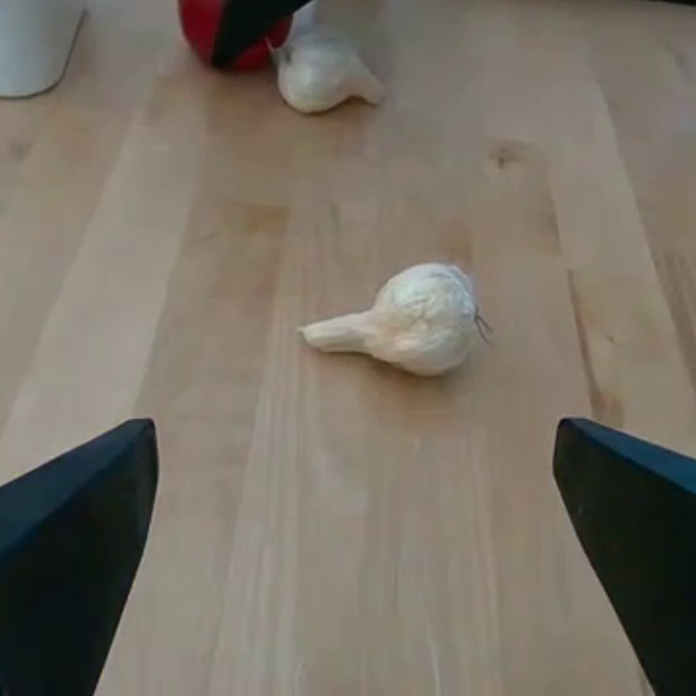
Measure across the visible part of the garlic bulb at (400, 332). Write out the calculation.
Real size ≈ 3.9 cm
Opposite edges: (378, 292), (424, 376)
Size in pixels = √((424 - 378)² + (376 - 292)²) = 96 px
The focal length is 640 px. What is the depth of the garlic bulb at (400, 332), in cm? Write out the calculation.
Distance = focal length × real size / size in pixels = 640 × 3.9 / 96 = 26.0 cm
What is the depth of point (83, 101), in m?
0.36
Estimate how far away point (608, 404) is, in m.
0.27
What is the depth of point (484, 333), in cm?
28.7
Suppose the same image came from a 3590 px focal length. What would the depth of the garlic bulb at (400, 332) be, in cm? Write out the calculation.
Distance = focal length × real size / size in pixels = 3590 × 3.9 / 96 = 145.8 cm
